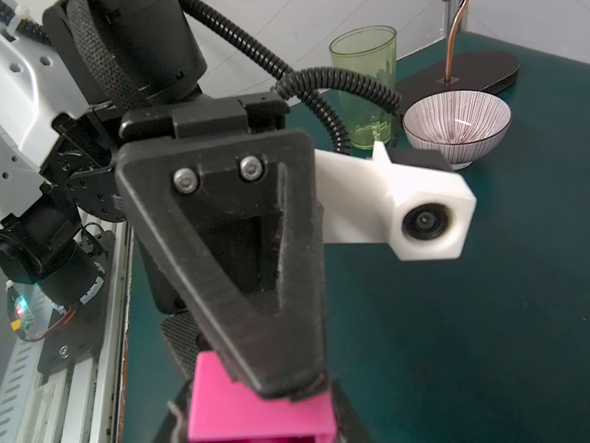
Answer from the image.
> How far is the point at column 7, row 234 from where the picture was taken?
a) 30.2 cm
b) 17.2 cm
a) 30.2 cm
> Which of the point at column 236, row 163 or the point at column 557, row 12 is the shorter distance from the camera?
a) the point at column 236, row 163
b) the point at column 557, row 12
a) the point at column 236, row 163
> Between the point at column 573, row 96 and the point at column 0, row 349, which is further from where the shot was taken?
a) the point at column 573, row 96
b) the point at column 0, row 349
a) the point at column 573, row 96
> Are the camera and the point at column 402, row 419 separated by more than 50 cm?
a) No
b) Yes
a) No
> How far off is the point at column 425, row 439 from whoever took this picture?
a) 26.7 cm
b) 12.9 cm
a) 26.7 cm
